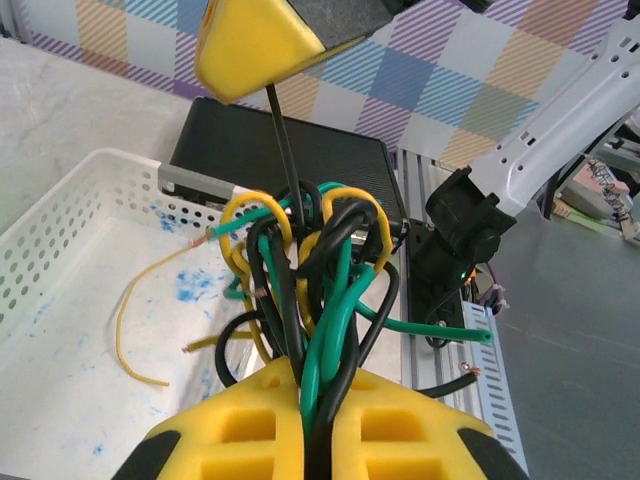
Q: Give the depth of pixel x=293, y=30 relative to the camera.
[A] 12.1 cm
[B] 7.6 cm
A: A
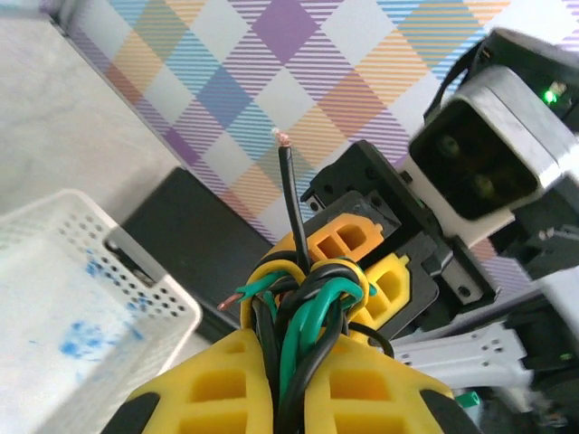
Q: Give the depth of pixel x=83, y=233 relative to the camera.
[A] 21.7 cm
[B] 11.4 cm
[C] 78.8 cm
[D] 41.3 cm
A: D
